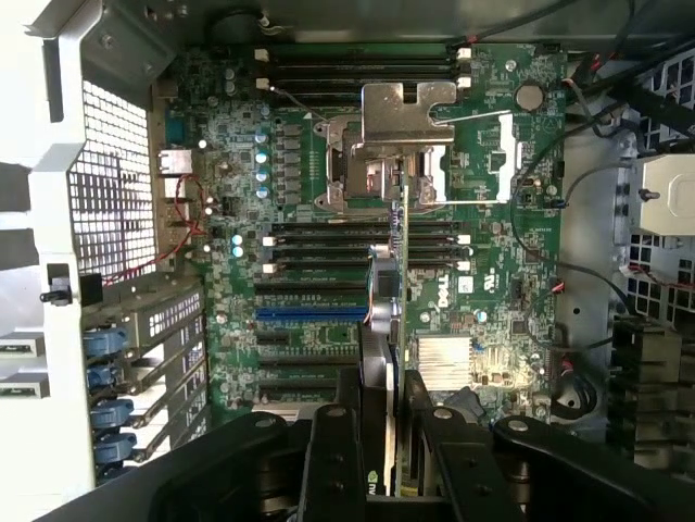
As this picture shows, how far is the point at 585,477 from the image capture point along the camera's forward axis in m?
0.085

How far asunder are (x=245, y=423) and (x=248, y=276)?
0.250 m

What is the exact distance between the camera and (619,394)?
0.977 feet

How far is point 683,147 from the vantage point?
27.1 cm

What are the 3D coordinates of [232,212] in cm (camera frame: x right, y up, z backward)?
(-9.0, 4.2, -33.8)

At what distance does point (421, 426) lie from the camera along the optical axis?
4.25 inches

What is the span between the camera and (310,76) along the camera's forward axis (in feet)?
1.058

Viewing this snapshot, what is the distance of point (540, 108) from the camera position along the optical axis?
32.5 cm

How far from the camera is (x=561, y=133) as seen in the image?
0.329m

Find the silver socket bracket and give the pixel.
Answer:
[402, 138]

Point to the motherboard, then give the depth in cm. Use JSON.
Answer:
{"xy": [500, 283], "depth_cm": 34.4}

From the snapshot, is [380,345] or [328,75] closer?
[380,345]

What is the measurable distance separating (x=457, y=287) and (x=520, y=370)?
0.088m

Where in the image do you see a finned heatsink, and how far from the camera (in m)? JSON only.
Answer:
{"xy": [445, 364], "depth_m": 0.349}

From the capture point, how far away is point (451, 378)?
350 mm

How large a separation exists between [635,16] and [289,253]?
0.277 m

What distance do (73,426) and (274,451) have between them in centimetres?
15.2

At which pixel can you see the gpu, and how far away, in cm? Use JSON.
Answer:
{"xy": [401, 327], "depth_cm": 14.5}

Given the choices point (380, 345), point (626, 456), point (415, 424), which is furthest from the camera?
point (626, 456)

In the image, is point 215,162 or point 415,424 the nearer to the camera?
point 415,424

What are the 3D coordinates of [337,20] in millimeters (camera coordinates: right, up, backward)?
(-7, 169, -291)
